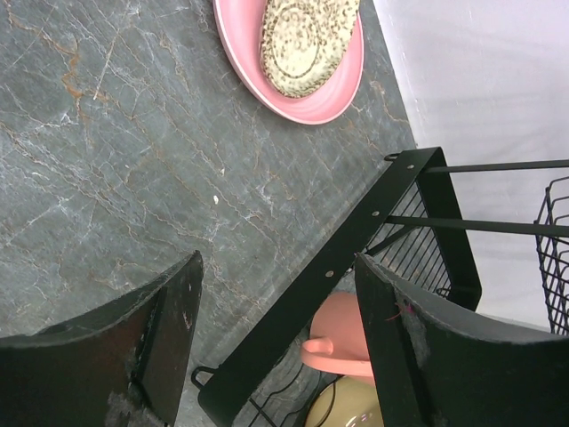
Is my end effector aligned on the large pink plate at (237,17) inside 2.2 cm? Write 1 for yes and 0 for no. 0
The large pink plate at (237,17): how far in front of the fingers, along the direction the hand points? 266 mm
